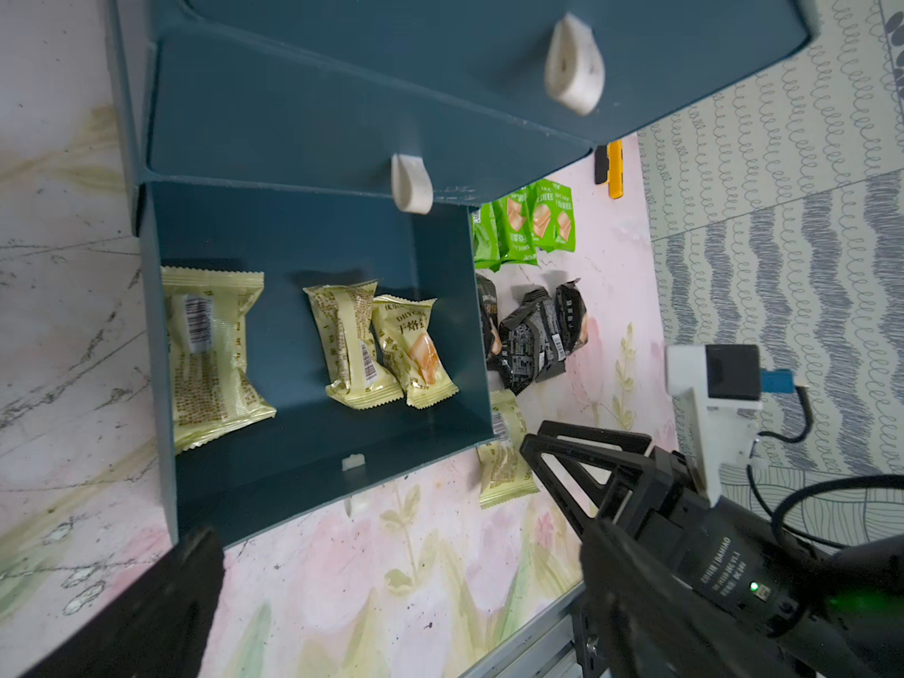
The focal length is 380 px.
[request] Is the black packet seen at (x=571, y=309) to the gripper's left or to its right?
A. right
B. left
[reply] A
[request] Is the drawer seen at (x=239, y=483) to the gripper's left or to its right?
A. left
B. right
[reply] A
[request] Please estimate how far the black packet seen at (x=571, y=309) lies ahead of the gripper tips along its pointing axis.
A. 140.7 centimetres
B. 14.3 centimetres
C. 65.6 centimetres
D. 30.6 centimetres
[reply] D
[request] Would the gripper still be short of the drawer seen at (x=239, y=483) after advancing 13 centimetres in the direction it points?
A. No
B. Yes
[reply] A
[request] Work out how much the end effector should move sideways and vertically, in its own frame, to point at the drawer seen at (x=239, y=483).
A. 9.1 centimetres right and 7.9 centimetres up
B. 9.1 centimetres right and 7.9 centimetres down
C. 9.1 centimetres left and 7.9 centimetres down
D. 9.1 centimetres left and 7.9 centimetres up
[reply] C
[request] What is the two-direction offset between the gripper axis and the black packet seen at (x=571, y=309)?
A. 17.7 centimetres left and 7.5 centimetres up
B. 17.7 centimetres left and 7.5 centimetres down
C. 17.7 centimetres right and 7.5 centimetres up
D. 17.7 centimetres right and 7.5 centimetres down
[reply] D
